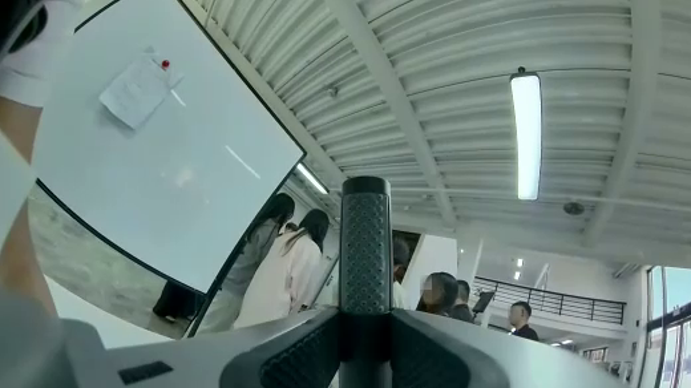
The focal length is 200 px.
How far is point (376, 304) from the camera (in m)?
0.095
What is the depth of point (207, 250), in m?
0.726
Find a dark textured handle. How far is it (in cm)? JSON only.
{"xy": [364, 257], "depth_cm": 9.7}
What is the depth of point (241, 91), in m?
0.734
